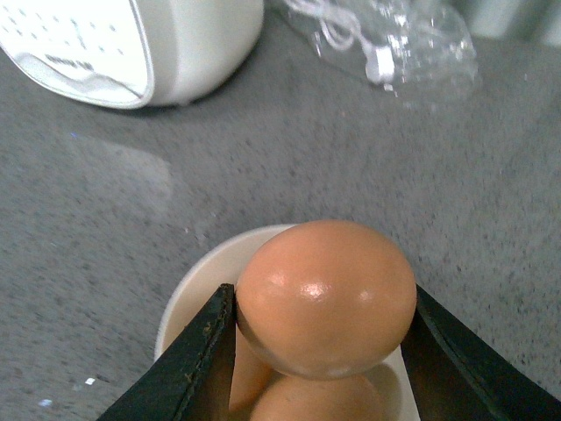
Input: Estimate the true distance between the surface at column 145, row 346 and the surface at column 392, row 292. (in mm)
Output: 160 mm
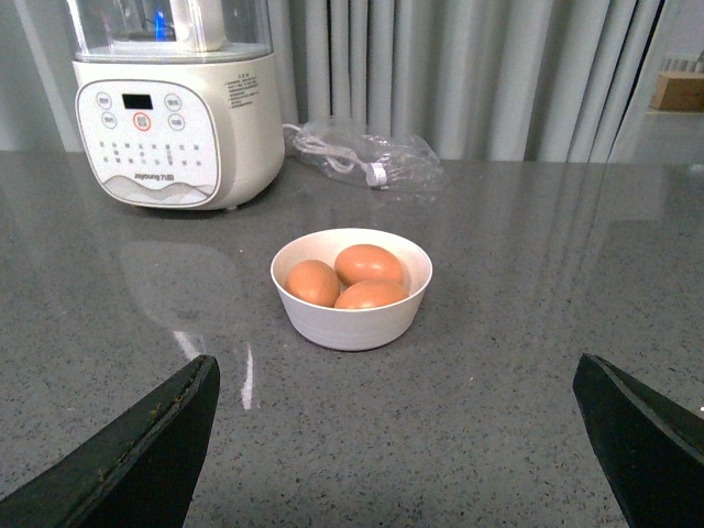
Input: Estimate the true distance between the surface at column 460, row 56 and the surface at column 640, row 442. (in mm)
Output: 670 mm
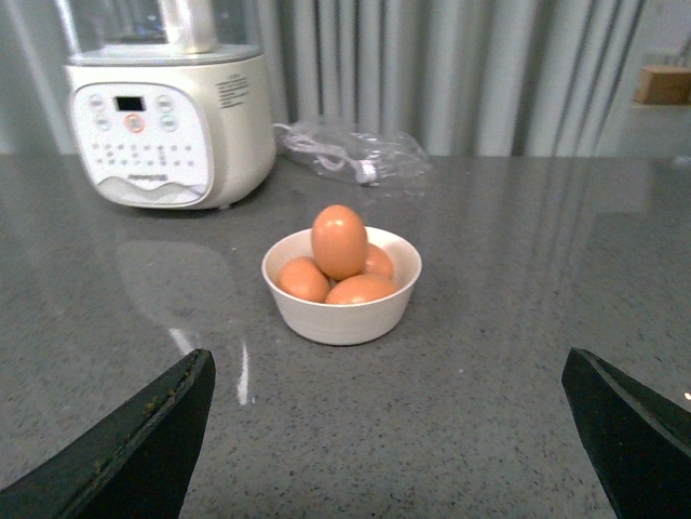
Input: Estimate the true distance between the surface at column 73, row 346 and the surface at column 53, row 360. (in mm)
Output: 16 mm
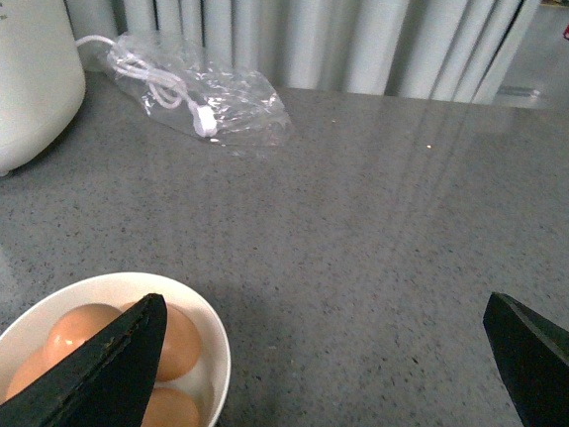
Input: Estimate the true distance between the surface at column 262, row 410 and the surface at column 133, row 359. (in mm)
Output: 169 mm
